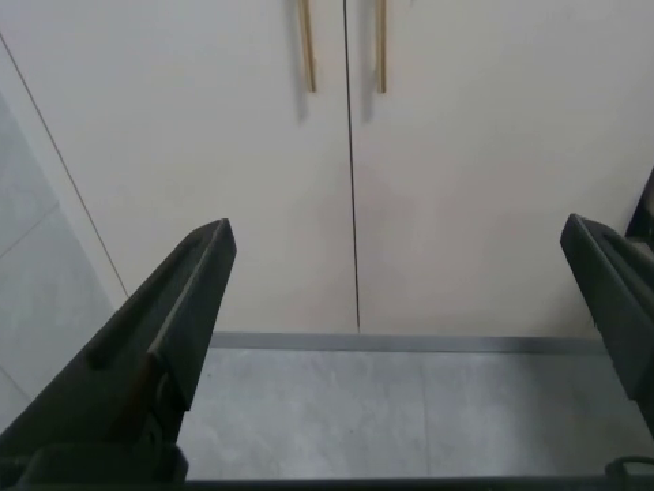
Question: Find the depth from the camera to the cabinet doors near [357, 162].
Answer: 24.2in

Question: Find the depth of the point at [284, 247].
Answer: 28.5in

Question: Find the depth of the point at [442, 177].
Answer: 24.1in

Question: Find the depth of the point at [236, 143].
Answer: 24.3in

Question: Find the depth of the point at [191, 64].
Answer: 21.9in

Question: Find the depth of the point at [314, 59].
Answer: 21.0in

